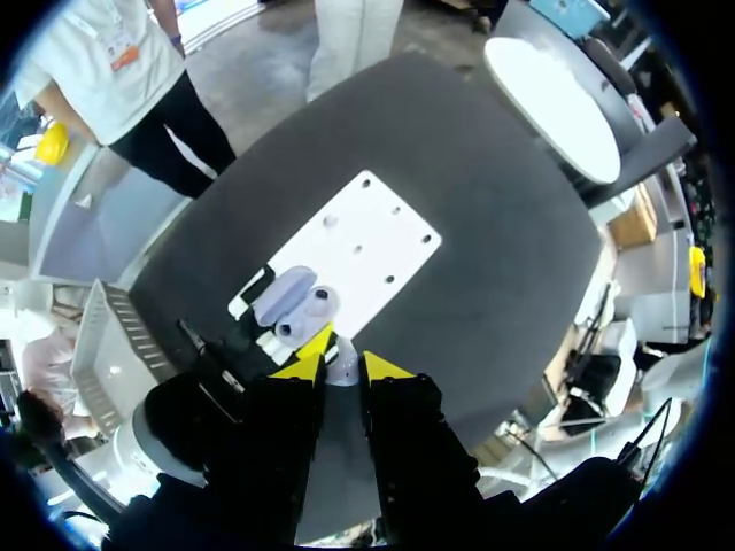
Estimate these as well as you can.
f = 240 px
Report the depth value at the point at column 379, row 234. (Unit: meters) No need to be exact.
Answer: ~0.34 metres
Where along the depth axis is the point at column 412, row 188, counting from the camera? (Unit: meters) No need to be exact.
Answer: ~0.35 metres
For this image, determine the depth of the point at column 470, row 207. (Unit: meters) No need to be exact.
Answer: ~0.35 metres
Range to the point at column 377, row 295? (Unit: meters) No need to be exact.
Answer: ~0.33 metres
Looking at this photo, what's the depth of the point at column 403, row 260? (Unit: meters) No need to be exact.
Answer: ~0.33 metres
